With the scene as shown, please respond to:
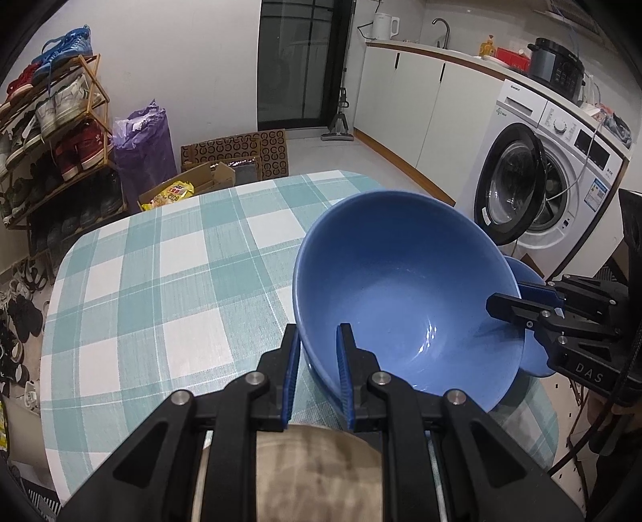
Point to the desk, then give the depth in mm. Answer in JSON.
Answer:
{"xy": [169, 281], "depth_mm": 292}

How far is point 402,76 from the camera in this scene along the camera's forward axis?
3.810ft

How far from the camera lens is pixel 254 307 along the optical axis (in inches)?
11.15

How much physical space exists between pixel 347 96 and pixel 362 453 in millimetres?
2089

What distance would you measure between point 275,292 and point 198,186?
728mm

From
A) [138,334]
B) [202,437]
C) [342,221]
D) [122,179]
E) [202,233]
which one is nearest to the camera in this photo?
[202,437]

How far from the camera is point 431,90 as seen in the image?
3.370 ft

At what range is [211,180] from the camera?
851 mm

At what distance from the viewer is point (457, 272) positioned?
0.634 ft

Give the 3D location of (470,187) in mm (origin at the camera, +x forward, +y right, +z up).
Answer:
(970, 720, 376)

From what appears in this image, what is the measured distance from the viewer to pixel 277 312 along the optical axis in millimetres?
282

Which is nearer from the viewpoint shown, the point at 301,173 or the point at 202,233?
the point at 202,233

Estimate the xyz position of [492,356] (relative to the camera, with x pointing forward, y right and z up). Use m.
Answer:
(0.137, 0.125, -0.065)

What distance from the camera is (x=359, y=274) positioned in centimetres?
20.5

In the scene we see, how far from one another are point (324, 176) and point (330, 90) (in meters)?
1.562

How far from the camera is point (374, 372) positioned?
0.266ft

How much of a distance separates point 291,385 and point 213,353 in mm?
196

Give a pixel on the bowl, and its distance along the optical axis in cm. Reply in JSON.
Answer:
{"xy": [405, 289], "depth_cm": 21.3}

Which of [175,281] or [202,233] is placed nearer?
[175,281]
